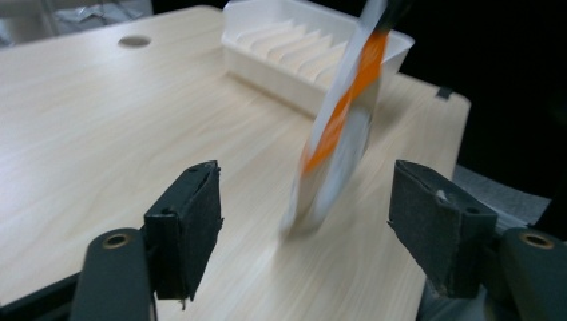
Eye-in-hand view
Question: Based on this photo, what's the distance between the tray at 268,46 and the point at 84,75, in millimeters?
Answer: 251 millimeters

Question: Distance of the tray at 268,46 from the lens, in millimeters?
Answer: 384 millimeters

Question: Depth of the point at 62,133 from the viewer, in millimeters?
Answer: 303 millimeters

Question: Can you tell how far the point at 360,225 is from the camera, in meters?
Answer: 0.264 meters

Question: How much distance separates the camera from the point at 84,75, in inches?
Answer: 15.3 inches

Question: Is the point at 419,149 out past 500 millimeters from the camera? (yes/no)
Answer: no

